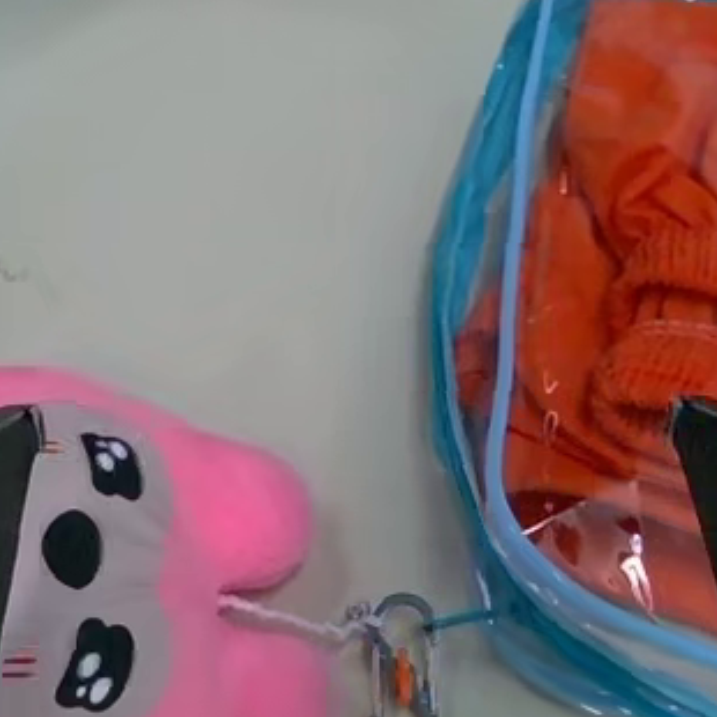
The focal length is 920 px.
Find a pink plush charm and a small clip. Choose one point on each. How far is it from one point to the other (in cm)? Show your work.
Pink plush charm: at (132, 699), depth ~ 14.7 cm
Small clip: at (405, 683), depth ~ 18.3 cm
Offset across the image ~ 4.8 cm
Depth offset = 18.3 - 14.7 = 3.6 cm
Distance = sqrt(offset across the image**2 + depth offset**2) = sqrt(4.8**2 + 3.6**2) = 6.0 cm
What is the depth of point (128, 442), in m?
0.174
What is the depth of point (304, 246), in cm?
27.3
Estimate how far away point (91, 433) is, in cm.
17.0
